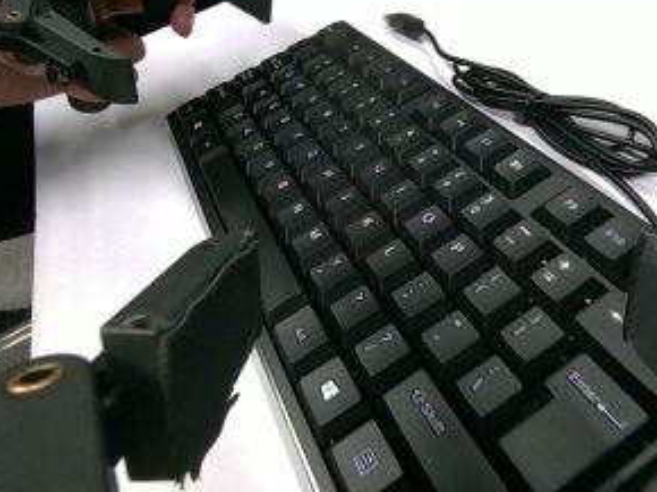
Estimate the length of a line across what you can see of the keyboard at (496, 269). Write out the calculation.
Actual span: about 12.9 cm
Edge pixels: (267, 361), (633, 215)
Span in the image = sqrt((633 - 267)^2 + (361 - 215)^2) = 394 px
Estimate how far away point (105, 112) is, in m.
0.355
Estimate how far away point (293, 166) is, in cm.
22.9
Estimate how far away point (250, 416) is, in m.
0.166
